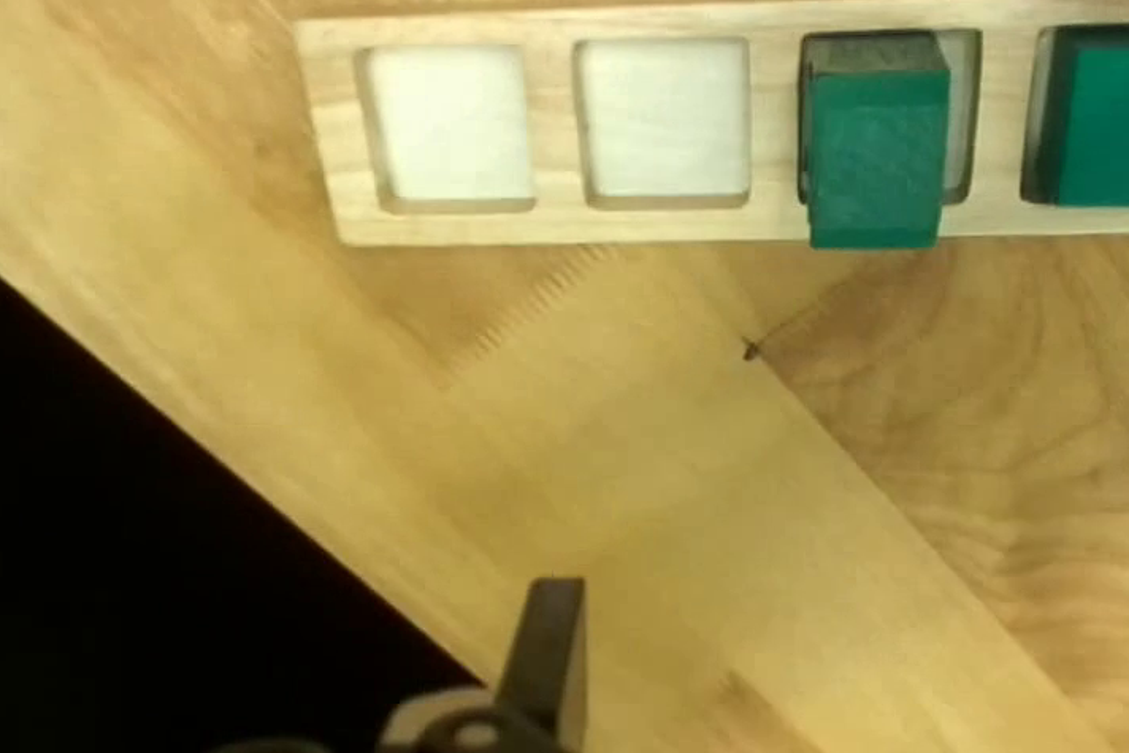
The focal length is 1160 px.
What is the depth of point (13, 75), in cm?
28.4
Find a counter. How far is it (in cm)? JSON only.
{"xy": [679, 477], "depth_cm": 33.4}
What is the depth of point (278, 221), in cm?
30.0
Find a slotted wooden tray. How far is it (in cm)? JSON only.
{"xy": [557, 132], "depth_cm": 27.0}
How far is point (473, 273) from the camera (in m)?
0.304
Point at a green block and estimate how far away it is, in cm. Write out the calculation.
Position in the image: (879, 152)
Opposite edges: (875, 35), (875, 248)
Size in the image = 248 − 35 = 213 px
Actual size ≈ 4.3 cm
Depth = focal length × actual size / size in the image = 1160 × 4.3 / 213 = 23.4 cm
